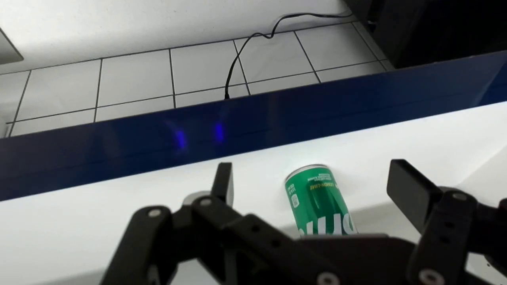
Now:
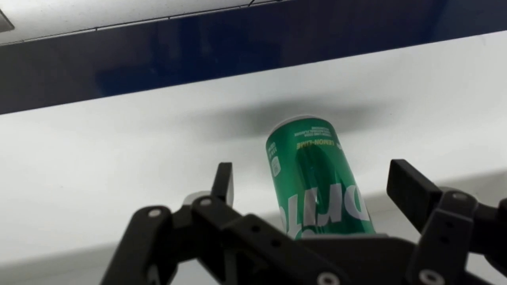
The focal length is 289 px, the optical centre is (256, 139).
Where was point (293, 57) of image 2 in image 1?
[309, 133]
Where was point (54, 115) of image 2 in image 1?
[154, 175]
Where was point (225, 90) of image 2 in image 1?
[266, 154]
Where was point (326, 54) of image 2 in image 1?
[330, 131]
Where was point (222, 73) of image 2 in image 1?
[265, 145]
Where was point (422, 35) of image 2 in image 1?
[388, 118]
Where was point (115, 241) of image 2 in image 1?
hidden
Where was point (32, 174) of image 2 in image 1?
[120, 211]
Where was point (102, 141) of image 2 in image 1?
[177, 187]
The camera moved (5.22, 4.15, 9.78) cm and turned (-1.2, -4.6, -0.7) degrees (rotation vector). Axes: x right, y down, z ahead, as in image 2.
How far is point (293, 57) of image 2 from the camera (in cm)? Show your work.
Match in image 1: (309, 133)
Lens distortion: small
Corrected for the turn = (309, 133) rotated by (1.2, 4.6, 0.7) degrees = (334, 128)
Parallax in y = 128 - 57 = 71 px
Pixels from centre = 128 - 139 = -11 px
Depth = (focal length * move down - pixels from centre * move ahead) / parallax = (289 * 4.15 - (-11) * 9.78) / 71 = (1199.35 - (-107.58)) / 71 = 1306.93 / 71 = 18.4 cm
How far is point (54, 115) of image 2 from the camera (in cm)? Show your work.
Match in image 1: (154, 175)
Lens distortion: small
Corrected for the turn = (154, 175) rotated by (1.2, 4.6, 0.7) degrees = (179, 167)
Parallax in x = 179 - 54 = 125 px
Pixels from centre = 179 - 256 = -77 px
Depth = (focal length * move right - pixels from centre * move ahead) / parallax = (289 * 5.22 - (-77) * 9.78) / 125 = (1508.58 - (-753.06)) / 125 = 2261.64 / 125 = 18.1 cm
